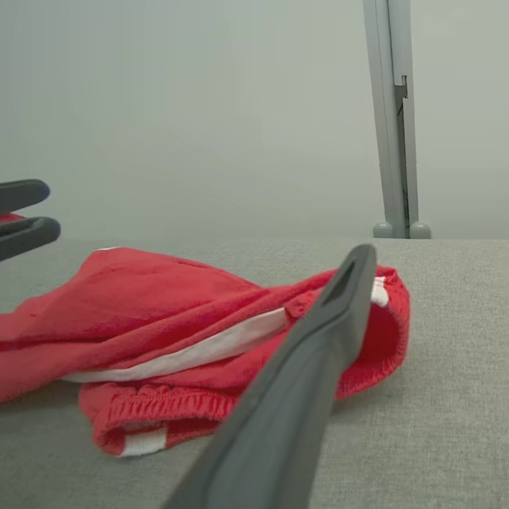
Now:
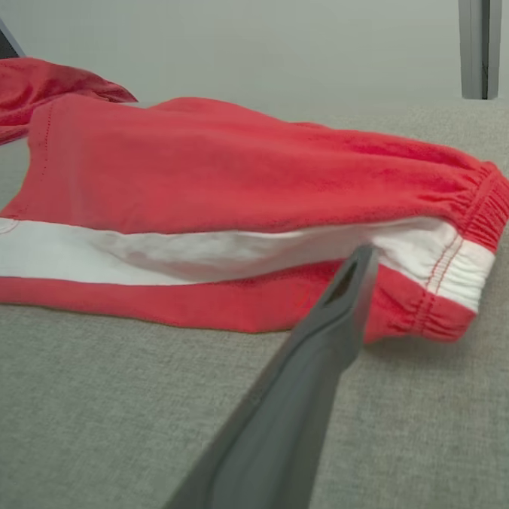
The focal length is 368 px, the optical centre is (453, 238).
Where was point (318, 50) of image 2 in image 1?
[248, 181]
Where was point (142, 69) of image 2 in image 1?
[63, 195]
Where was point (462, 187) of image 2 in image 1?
hidden
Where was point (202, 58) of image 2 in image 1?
[128, 186]
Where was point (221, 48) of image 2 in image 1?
[149, 178]
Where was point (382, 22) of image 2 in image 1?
[309, 159]
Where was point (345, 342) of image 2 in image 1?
on the gripper
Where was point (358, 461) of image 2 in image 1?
out of view
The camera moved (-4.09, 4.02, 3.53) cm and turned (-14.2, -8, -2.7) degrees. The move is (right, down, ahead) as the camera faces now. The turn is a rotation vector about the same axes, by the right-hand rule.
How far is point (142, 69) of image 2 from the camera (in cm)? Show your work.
Same point in image 1: (63, 195)
Lens distortion: too large to triangulate
Depth ≈ 72.4 cm
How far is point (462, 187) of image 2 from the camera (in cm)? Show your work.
Same point in image 1: hidden, so can't triangulate
Depth ≈ 13.4 cm
